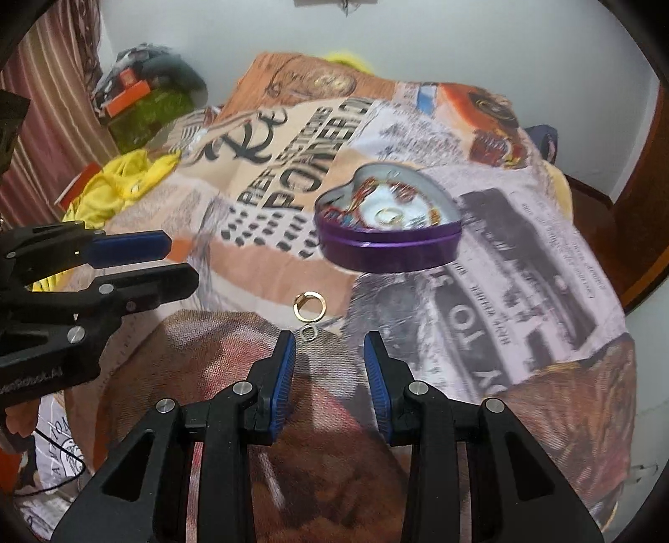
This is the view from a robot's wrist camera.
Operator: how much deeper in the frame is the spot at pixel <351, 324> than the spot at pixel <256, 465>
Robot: 5.3 cm.
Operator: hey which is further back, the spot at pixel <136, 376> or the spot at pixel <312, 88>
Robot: The spot at pixel <312, 88> sits farther back.
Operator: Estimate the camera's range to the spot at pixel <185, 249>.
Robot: 17.3 cm, roughly.
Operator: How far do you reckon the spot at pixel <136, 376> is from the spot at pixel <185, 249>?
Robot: Around 9.9 cm, point to point.
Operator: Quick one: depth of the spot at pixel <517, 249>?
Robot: I'd estimate 16.5 cm.
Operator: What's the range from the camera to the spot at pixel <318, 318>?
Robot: 15.6 cm, roughly.
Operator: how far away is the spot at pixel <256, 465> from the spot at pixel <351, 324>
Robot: Roughly 9.6 cm.
